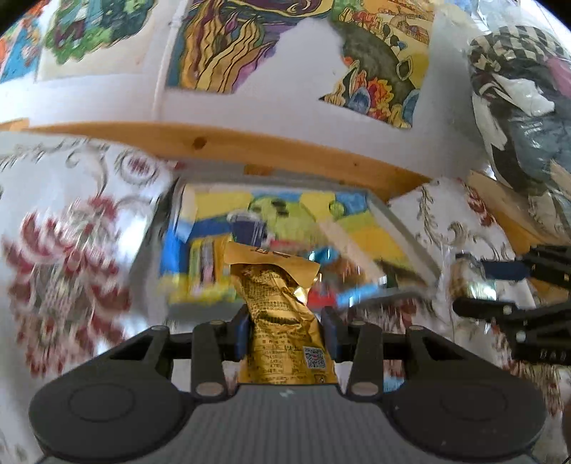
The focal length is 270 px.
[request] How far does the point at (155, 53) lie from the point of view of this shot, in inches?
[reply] about 13.1 inches
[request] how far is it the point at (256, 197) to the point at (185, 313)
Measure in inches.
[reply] about 10.0 inches
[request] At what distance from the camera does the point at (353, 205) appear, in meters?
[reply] about 0.485 meters
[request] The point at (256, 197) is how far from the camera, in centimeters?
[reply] about 43.3 centimeters
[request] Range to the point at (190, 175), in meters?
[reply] about 0.394 meters
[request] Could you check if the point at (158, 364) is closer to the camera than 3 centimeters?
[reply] no
